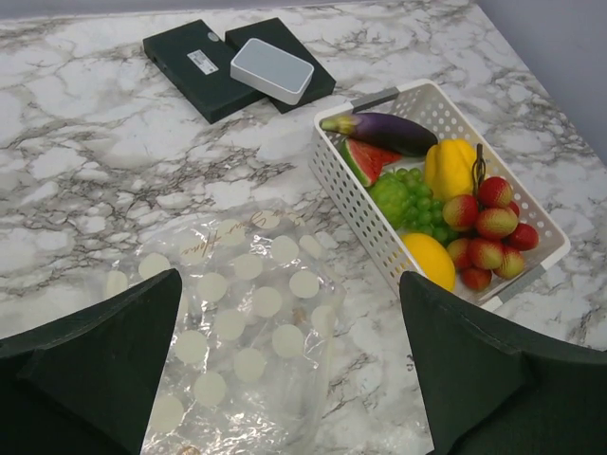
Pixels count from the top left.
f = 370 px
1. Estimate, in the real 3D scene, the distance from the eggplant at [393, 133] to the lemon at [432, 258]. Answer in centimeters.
17.5 centimeters
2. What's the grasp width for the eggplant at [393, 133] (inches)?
1.6 inches
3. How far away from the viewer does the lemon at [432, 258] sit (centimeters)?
41.6 centimeters
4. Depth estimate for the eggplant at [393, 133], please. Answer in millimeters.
484 millimeters
